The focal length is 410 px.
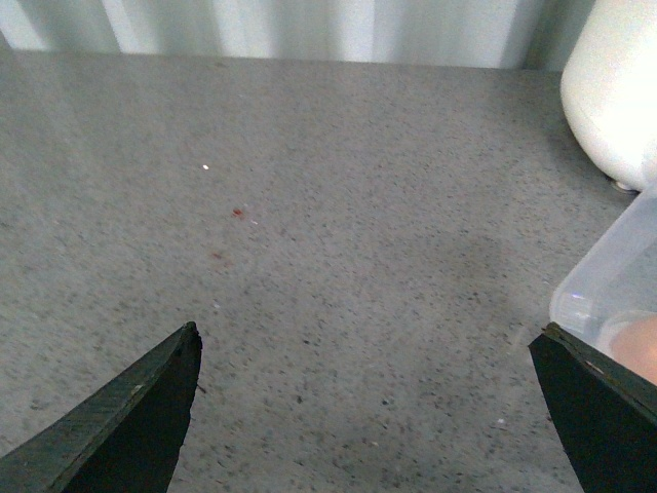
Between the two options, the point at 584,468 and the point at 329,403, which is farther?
the point at 329,403

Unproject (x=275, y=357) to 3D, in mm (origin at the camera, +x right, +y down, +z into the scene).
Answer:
(-29, 58, 225)

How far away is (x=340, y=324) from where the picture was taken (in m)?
0.240

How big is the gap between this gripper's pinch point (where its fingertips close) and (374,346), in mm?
132

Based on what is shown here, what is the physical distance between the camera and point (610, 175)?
1.040 ft

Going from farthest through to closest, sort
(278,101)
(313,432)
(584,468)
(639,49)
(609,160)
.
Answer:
(278,101) → (609,160) → (639,49) → (313,432) → (584,468)

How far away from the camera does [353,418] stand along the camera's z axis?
0.201m

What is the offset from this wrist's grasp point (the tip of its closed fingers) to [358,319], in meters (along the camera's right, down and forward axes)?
(0.009, 0.018, 0.140)

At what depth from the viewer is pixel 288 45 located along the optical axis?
506 millimetres

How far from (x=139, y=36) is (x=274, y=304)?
1.499 ft

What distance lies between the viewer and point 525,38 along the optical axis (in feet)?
1.511

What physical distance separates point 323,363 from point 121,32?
0.520 metres

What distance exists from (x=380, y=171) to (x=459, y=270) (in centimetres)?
12.1

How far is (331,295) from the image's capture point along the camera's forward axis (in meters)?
0.255

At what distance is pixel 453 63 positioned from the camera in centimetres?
49.5

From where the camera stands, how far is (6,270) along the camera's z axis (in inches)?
10.77

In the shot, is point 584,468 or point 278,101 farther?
point 278,101

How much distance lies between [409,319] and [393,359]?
2.9cm

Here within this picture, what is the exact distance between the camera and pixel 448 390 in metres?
0.210

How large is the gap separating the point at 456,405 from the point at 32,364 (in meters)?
0.230

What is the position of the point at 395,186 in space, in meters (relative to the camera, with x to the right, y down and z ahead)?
(0.054, -0.053, 0.332)

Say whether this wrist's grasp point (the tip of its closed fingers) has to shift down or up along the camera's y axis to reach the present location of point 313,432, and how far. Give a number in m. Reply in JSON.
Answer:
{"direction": "down", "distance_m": 0.066}

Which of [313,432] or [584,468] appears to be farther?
[313,432]

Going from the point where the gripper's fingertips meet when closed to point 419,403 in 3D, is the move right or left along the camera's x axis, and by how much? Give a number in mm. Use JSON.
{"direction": "right", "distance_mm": 37}

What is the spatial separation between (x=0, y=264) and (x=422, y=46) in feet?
1.540

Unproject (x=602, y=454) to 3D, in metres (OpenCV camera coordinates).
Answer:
(0.053, 0.039, 0.079)

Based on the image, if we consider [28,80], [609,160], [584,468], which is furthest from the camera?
[28,80]
